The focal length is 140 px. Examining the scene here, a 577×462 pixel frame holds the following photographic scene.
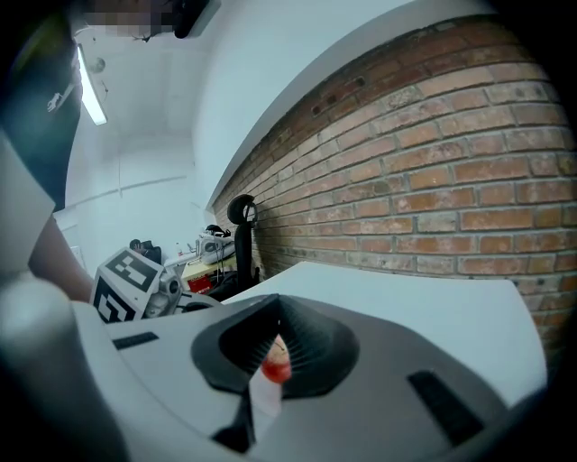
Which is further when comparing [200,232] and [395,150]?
[200,232]

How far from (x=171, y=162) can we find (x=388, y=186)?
2.923 meters

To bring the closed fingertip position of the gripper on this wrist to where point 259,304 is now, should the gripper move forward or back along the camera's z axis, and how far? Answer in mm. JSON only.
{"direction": "back", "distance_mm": 18}

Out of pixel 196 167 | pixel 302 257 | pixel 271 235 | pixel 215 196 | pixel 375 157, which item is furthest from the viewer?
pixel 196 167

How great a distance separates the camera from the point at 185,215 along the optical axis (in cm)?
195.1

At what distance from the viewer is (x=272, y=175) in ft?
2.291

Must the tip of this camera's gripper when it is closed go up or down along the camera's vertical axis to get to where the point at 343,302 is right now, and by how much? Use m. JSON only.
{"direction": "down", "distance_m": 0.141}

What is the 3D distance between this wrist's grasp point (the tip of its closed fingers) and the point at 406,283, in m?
0.400

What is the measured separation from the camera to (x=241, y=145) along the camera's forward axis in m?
0.631

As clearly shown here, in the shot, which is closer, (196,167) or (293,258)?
(293,258)

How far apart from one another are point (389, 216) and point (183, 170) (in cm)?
282.0

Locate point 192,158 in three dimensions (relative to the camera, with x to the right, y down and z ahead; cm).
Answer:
(-169.9, -129.7, 203.1)

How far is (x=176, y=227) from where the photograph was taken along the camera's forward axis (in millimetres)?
1858

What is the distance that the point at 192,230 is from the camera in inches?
78.89

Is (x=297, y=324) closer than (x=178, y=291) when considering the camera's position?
Yes

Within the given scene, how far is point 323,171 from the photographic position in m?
0.470

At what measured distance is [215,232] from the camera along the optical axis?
1.172 metres

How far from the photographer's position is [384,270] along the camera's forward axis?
0.378 meters

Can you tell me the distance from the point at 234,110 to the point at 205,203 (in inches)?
61.60

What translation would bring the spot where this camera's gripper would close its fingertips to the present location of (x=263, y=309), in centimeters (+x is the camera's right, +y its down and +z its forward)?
(-0.9, 0.4, -1.8)

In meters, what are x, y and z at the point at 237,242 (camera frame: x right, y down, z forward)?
(-0.224, 0.059, 0.610)

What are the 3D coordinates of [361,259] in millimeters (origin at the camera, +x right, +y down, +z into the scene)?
(265, 105, 439)

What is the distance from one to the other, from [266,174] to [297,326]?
769 mm

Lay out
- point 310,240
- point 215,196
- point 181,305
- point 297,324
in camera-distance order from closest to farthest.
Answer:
point 297,324, point 181,305, point 310,240, point 215,196

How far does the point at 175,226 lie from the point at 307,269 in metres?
2.285

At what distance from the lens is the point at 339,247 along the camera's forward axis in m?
0.499

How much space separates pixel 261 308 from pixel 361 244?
43.7cm
